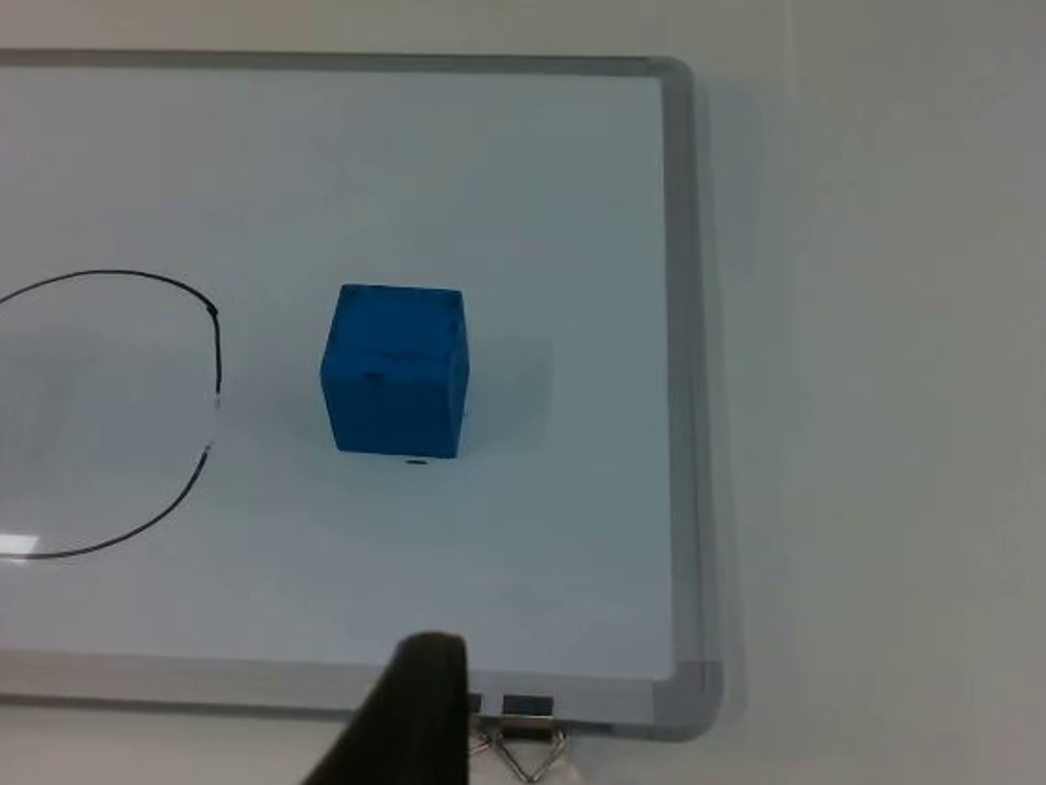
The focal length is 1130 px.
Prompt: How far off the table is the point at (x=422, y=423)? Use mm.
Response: 29 mm

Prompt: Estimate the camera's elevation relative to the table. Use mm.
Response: 375 mm

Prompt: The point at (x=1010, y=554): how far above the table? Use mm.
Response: 0 mm

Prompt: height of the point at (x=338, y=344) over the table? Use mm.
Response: 58 mm

